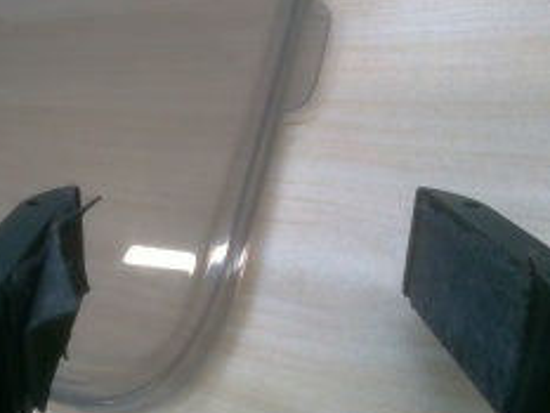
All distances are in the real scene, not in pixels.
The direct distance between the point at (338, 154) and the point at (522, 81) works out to 54mm.
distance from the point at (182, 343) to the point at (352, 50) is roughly 109mm
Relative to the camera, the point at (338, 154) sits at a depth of 160mm.
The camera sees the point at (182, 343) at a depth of 143mm.
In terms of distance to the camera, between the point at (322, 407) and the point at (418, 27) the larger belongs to the point at (418, 27).
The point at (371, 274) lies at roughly 143mm from the camera.
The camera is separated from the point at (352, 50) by 175mm.
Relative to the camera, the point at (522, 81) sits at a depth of 155mm.
